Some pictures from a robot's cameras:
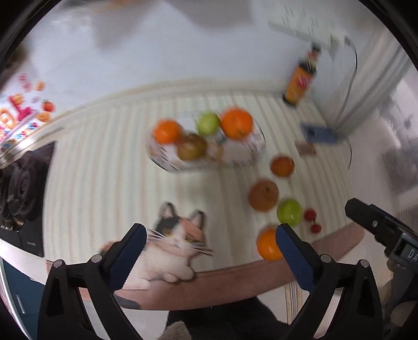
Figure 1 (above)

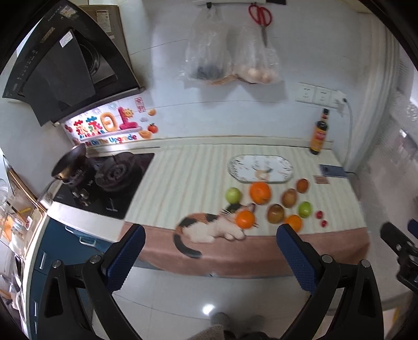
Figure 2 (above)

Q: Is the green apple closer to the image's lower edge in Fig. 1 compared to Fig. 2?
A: No
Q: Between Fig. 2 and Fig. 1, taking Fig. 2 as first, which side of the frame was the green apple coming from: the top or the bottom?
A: The bottom
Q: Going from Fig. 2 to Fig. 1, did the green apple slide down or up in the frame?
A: Up
